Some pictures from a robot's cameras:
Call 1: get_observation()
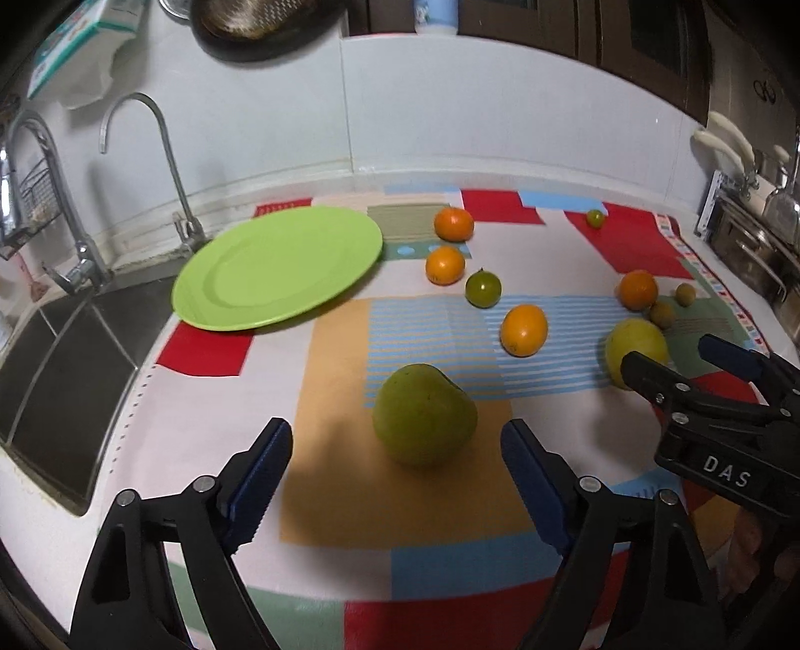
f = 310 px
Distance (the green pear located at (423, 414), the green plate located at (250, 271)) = 10 inches
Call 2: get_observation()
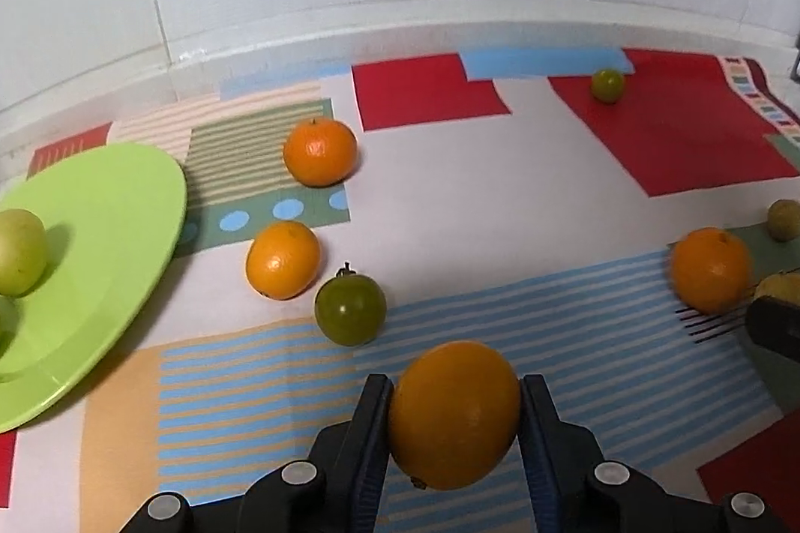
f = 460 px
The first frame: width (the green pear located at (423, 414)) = 2 inches
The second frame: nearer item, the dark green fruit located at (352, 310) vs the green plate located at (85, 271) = The dark green fruit
